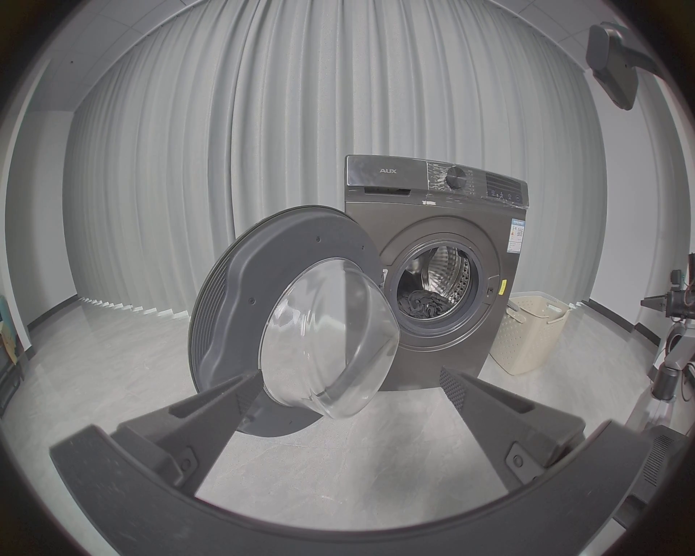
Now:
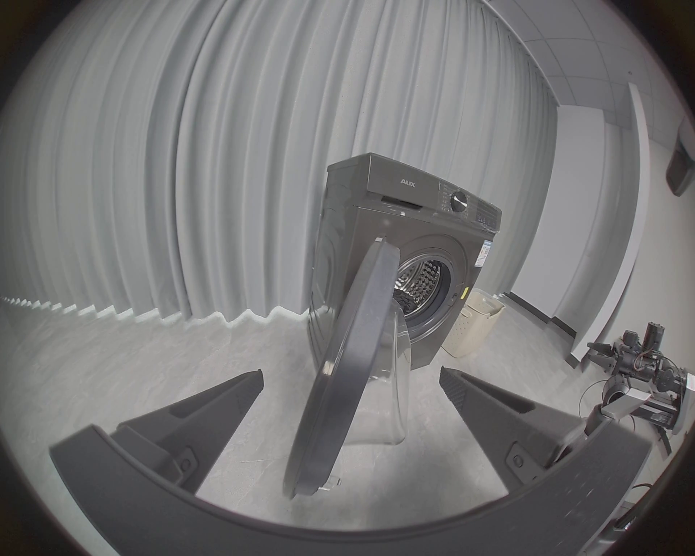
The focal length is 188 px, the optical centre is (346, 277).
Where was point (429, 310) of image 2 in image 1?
[461, 311]
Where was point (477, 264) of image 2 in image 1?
[510, 249]
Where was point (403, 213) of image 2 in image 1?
[391, 200]
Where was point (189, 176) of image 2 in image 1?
[243, 206]
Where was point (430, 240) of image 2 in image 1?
[434, 224]
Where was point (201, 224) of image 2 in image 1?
hidden
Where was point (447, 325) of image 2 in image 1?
[488, 329]
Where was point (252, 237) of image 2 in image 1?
hidden
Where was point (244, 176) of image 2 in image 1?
[286, 202]
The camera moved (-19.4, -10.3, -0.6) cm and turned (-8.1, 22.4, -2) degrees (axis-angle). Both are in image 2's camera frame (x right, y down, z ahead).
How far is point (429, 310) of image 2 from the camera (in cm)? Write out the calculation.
Same point in image 1: (461, 311)
Lens distortion: too large to triangulate
Depth ≈ 72.7 cm
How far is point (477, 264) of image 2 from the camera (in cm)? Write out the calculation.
Same point in image 1: (510, 249)
Lens distortion: too large to triangulate
Depth ≈ 64.2 cm
